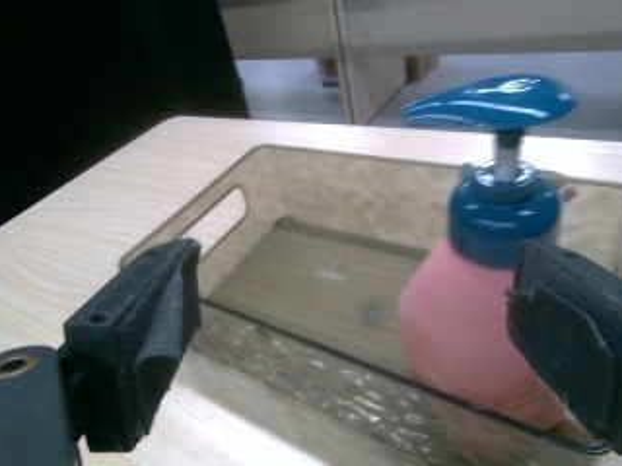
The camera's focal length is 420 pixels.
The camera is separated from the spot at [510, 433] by 14.8 cm.
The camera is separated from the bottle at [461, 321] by 15.6 cm.
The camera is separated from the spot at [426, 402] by 16.5 cm.
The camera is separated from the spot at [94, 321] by 6.5 cm.
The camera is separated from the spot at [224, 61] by 139.7 cm.
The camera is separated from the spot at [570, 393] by 7.7 cm.
